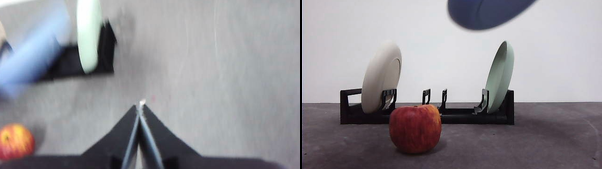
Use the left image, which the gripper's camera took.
The distance separating the green plate at (88,28) from the fingertips is 36.7 cm.
